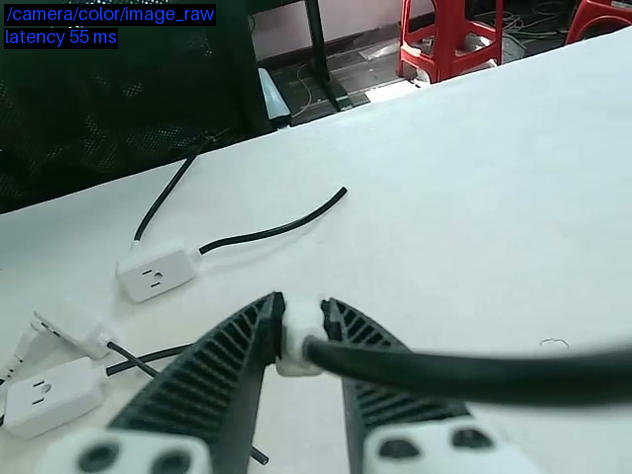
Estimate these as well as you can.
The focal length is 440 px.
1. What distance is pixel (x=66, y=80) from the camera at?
Approximately 51 centimetres.
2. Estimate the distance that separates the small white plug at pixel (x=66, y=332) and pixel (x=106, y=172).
Approximately 38 centimetres.
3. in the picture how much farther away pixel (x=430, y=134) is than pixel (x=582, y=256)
Approximately 11 centimetres.
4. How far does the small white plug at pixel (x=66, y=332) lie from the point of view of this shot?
Approximately 28 centimetres.
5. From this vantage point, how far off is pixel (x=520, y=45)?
Approximately 172 centimetres.
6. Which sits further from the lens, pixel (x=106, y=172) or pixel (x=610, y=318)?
Pixel (x=106, y=172).
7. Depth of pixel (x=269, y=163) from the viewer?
Approximately 40 centimetres.
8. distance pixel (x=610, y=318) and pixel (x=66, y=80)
Approximately 57 centimetres.
